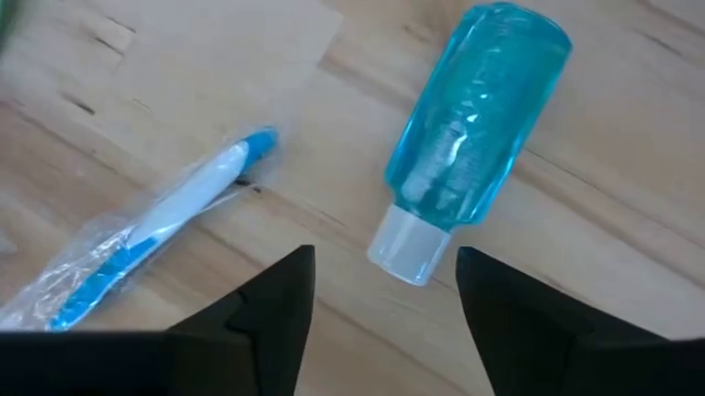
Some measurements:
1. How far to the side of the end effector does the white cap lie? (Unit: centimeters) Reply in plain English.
Roughly 0.8 cm to the right for the white cap.
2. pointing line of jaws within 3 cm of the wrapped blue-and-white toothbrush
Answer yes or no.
No
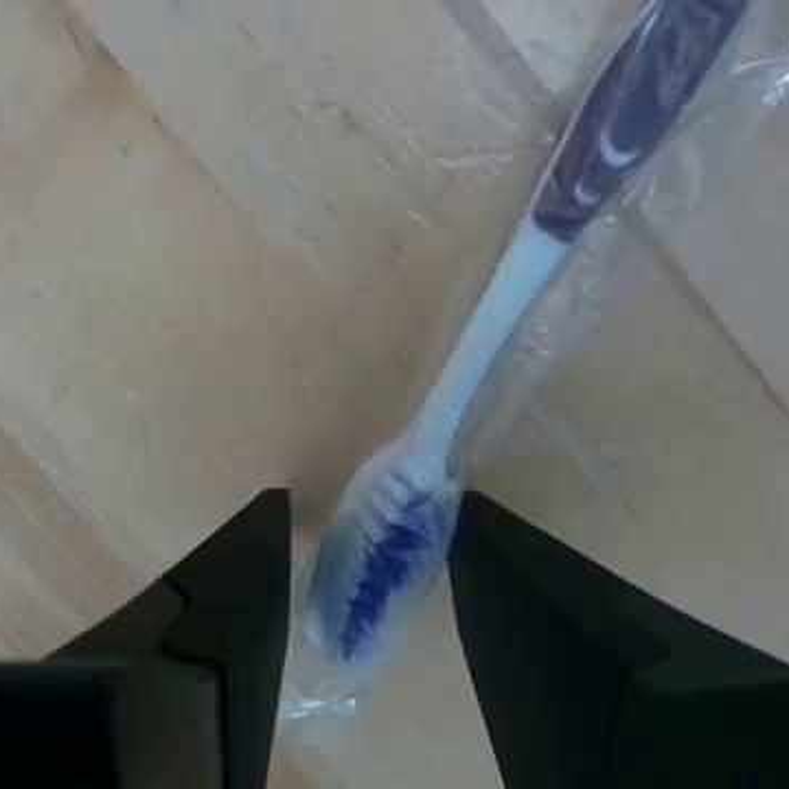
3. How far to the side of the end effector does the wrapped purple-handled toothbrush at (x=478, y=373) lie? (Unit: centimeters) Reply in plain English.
Roughly 1.5 cm to the right for the wrapped purple-handled toothbrush at (x=478, y=373).
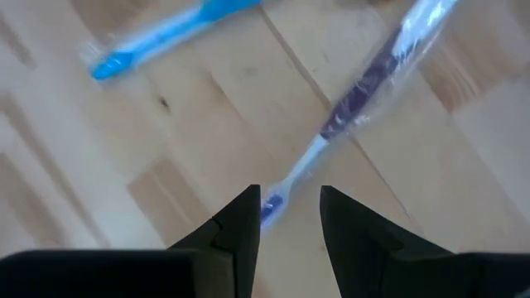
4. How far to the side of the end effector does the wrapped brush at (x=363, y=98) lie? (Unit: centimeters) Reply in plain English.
Roughly 4.0 cm to the right for the wrapped brush at (x=363, y=98).
